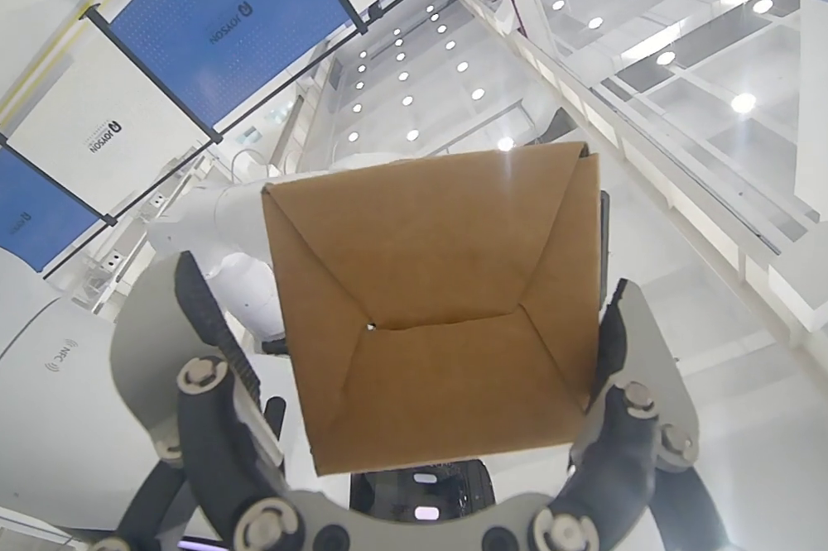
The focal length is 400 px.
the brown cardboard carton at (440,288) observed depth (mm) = 103
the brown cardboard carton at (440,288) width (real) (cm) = 8.4
